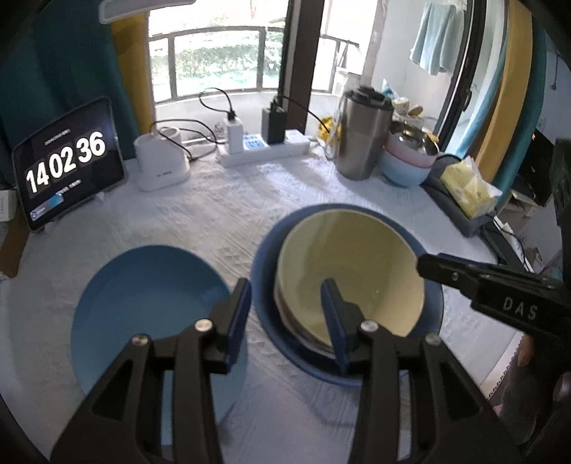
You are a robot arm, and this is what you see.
### Give the depth of pixel (132, 265) relative to the camera.
Options: 303 millimeters | 197 millimeters | 468 millimeters
197 millimeters

### Give the depth of pixel (276, 184) relative to the camera.
Options: 682 millimeters | 361 millimeters
361 millimeters

### Give the depth of pixel (451, 261) relative to the camera.
Options: 177 millimeters | 75 millimeters | 115 millimeters
115 millimeters

### Give the depth of pixel (120, 309) relative to the camera.
Options: 364 millimeters | 180 millimeters
180 millimeters

### Give the depth of pixel (248, 81) relative to the camera.
Options: 1629 millimeters | 2754 millimeters
1629 millimeters

### Give the depth of pixel (301, 186) relative to the camera.
Options: 789 millimeters | 1720 millimeters | 362 millimeters
362 millimeters

